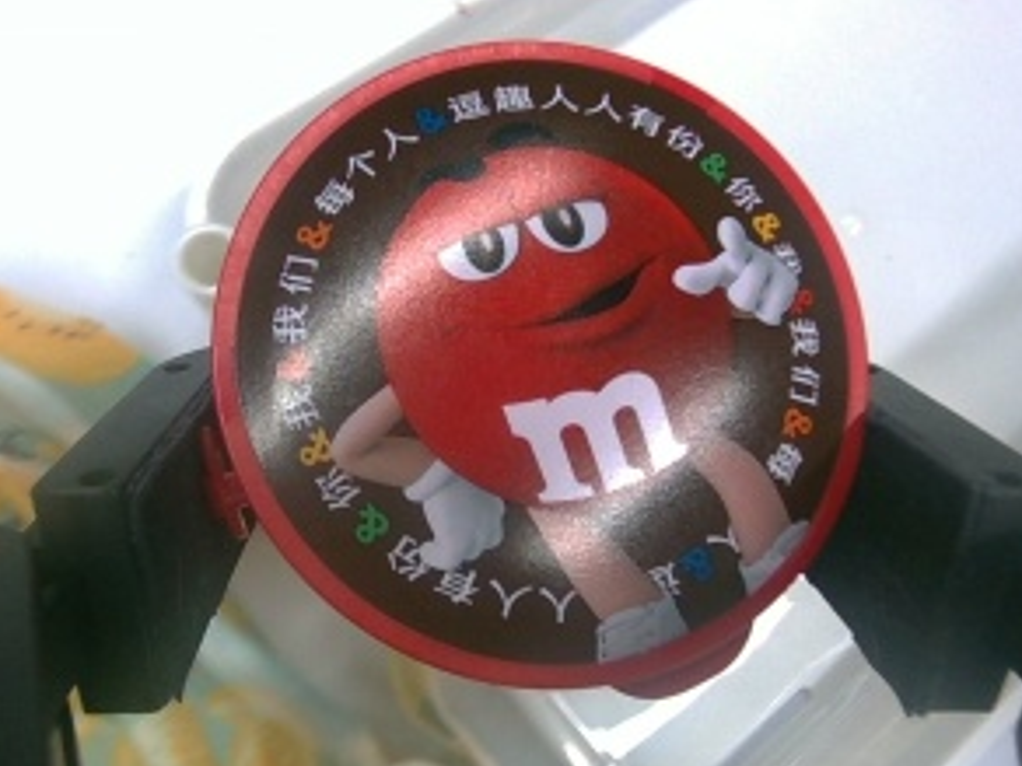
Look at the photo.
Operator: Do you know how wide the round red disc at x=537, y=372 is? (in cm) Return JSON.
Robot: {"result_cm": 6.1}
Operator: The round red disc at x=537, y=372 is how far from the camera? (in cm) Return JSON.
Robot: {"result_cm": 6.8}
